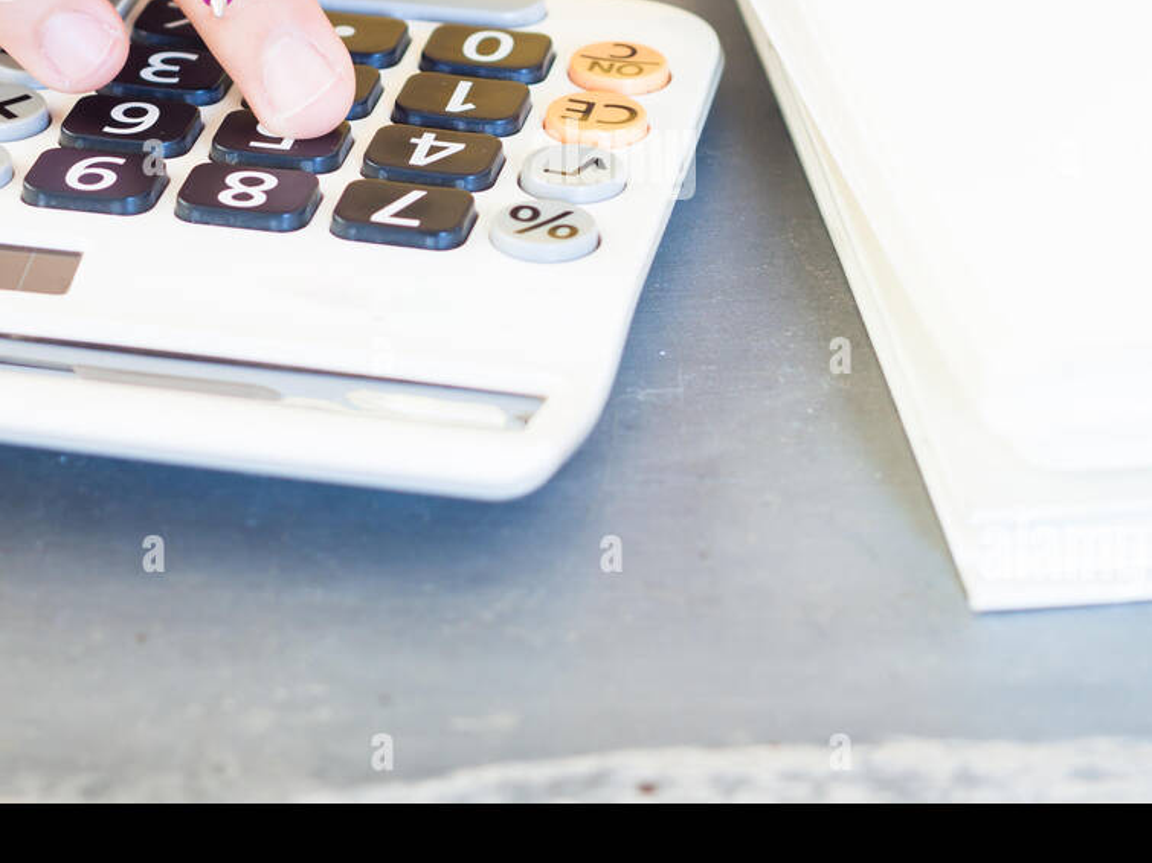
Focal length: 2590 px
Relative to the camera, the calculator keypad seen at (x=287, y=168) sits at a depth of 35.8 centimetres.
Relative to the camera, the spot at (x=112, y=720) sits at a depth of 29.8 centimetres.
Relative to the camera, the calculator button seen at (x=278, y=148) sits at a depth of 36.0 centimetres.
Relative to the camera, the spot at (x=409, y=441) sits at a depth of 30.7 centimetres.
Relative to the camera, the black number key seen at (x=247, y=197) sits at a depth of 34.8 centimetres.
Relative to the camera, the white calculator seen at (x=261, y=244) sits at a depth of 34.4 centimetres.
